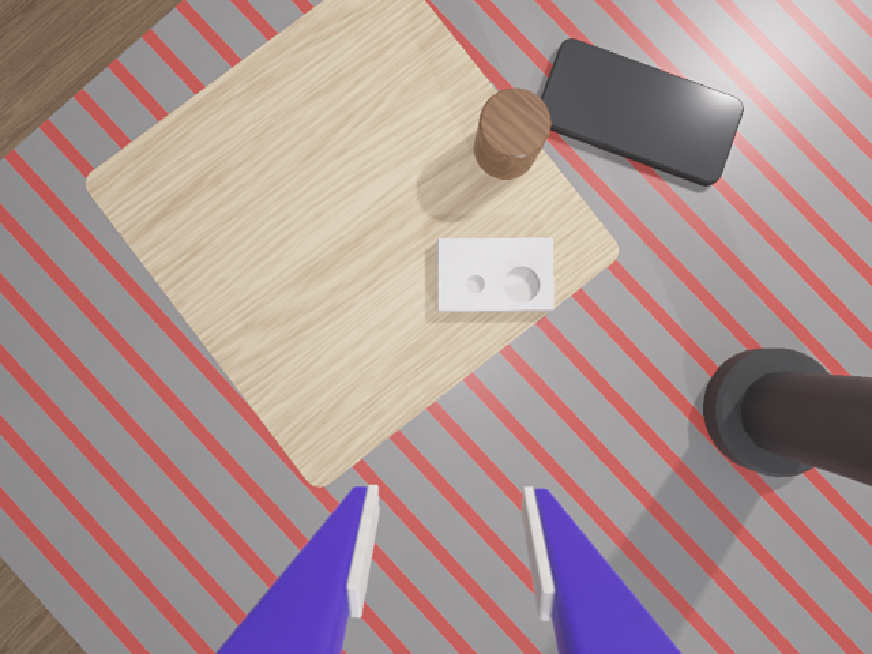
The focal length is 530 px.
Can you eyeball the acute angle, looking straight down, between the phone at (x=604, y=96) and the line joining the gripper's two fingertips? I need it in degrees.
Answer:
20°
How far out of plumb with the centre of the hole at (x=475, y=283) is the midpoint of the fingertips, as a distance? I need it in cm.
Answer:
8.9 cm
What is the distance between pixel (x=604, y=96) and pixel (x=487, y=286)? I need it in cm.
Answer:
16.6 cm
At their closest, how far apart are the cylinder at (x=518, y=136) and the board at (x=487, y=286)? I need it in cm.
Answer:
4.5 cm
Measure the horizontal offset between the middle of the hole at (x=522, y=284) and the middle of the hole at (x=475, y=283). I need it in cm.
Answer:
3.3 cm
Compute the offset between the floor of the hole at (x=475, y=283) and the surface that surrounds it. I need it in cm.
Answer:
0.4 cm
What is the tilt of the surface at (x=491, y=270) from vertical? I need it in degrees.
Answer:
90°
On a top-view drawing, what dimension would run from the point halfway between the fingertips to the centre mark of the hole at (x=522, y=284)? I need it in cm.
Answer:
10.4 cm
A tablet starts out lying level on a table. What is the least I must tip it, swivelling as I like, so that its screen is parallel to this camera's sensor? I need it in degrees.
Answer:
3°
